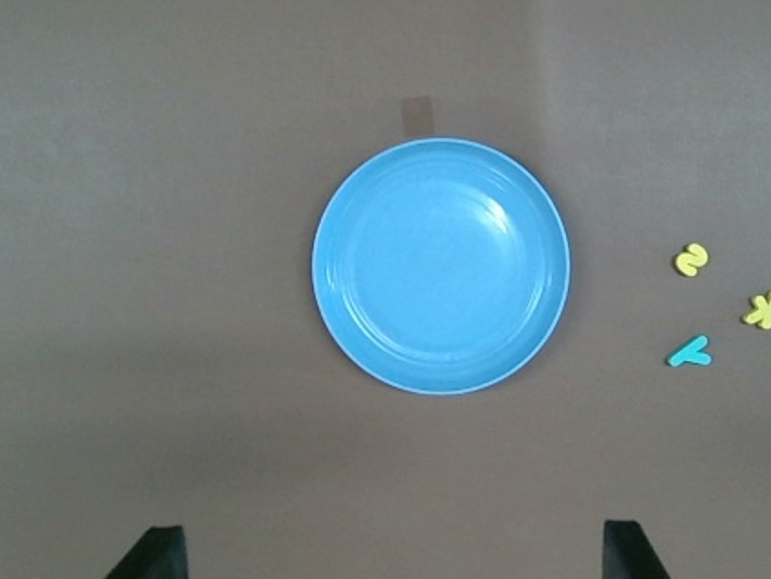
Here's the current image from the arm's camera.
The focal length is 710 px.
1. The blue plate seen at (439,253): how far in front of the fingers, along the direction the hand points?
Roughly 39.8cm.
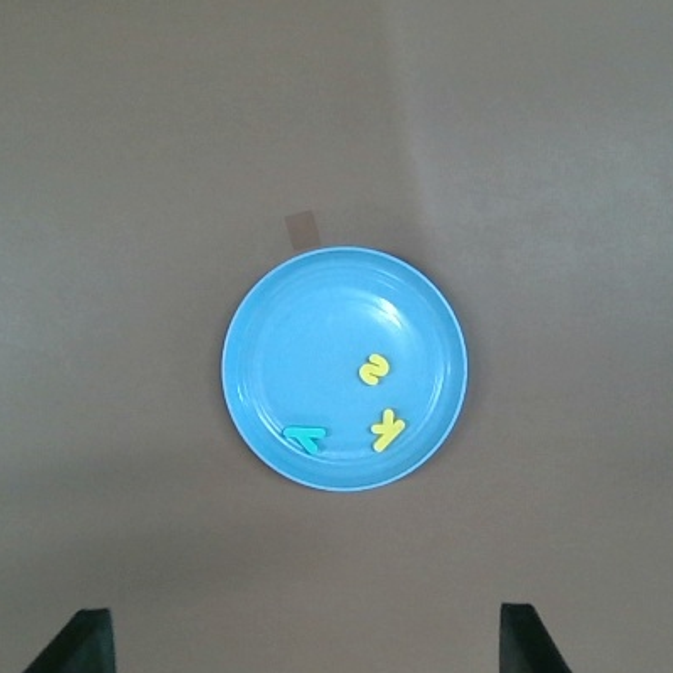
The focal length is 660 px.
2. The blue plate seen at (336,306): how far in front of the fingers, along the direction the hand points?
Roughly 38.4cm.
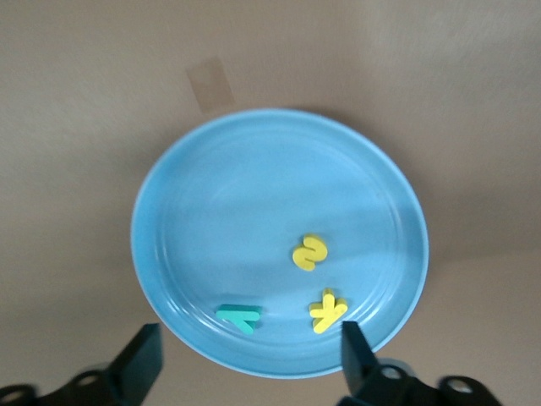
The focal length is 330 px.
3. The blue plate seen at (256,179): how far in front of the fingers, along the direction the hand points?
Roughly 6.0cm.
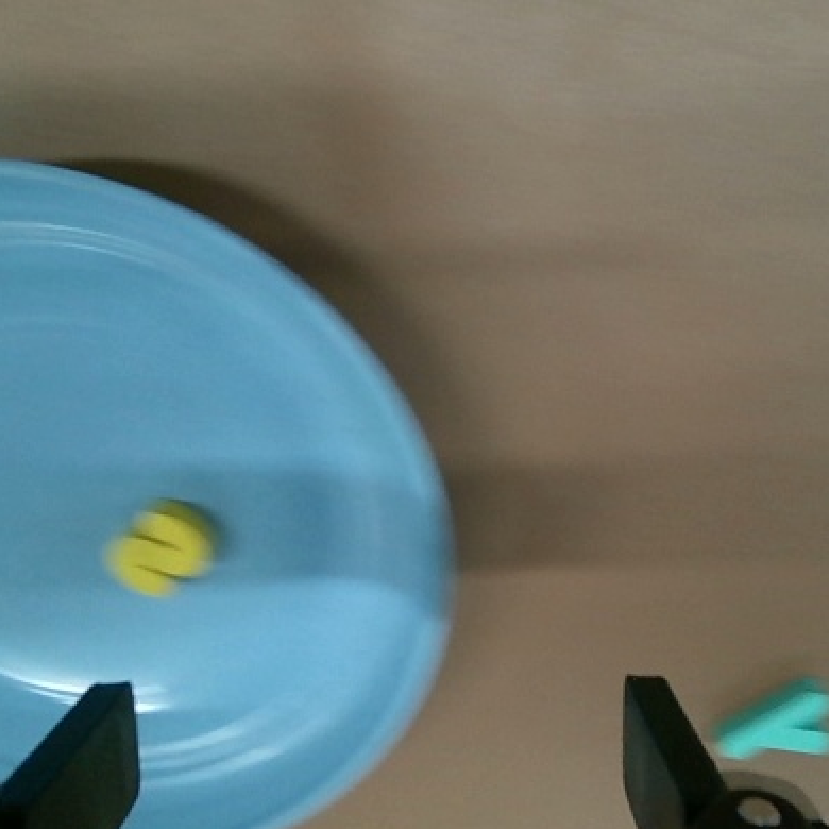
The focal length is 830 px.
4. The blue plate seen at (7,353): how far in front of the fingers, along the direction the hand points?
Roughly 4.1cm.
